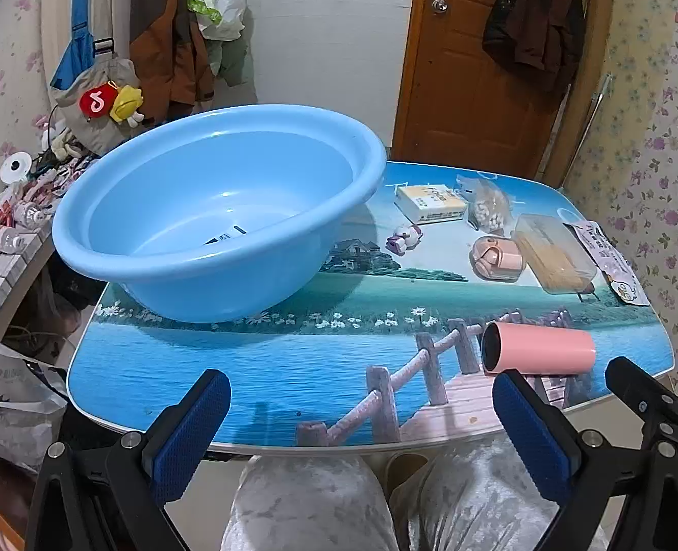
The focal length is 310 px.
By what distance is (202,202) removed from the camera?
11.92 inches

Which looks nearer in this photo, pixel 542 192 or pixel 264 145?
pixel 264 145

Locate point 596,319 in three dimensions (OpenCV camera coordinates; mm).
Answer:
(244, 41, 223)

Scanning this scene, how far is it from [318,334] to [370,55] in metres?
1.497

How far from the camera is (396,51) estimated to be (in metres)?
1.202

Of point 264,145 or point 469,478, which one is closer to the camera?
point 469,478

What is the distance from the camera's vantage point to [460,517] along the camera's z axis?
188mm

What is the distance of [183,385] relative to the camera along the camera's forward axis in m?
0.177

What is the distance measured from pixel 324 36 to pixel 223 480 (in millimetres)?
1713

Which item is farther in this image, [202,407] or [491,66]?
[491,66]

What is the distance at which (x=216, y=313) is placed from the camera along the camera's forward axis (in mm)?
180

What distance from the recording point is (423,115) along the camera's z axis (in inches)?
55.88

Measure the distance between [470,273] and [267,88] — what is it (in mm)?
1533

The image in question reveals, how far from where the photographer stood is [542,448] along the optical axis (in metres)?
0.059

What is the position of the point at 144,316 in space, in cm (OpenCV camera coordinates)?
(-15.4, 3.1, 21.3)

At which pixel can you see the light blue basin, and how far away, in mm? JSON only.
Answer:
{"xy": [220, 210], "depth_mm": 305}

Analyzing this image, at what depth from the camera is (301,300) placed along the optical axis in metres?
0.231

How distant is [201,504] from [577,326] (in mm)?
813
